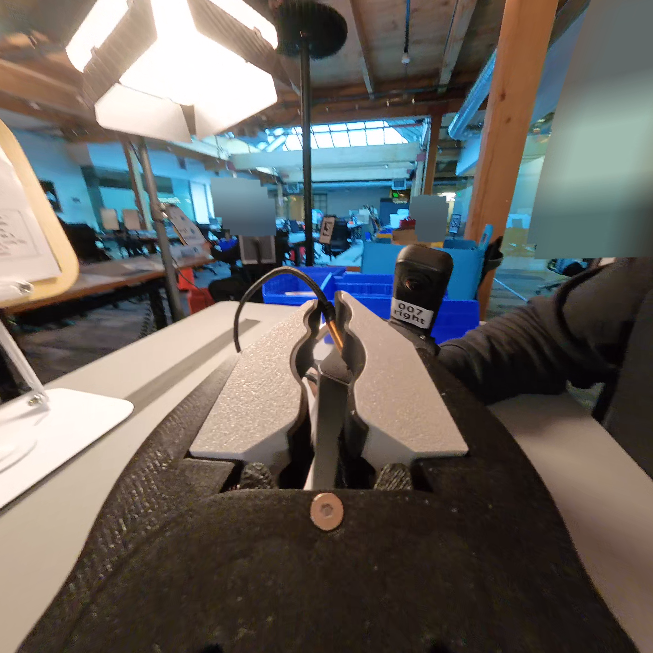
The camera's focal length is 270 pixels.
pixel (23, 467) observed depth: 0.27 m
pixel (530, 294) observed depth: 3.78 m
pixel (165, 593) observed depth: 0.04 m
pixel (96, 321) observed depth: 3.09 m
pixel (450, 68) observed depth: 4.01 m
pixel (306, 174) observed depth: 1.47 m
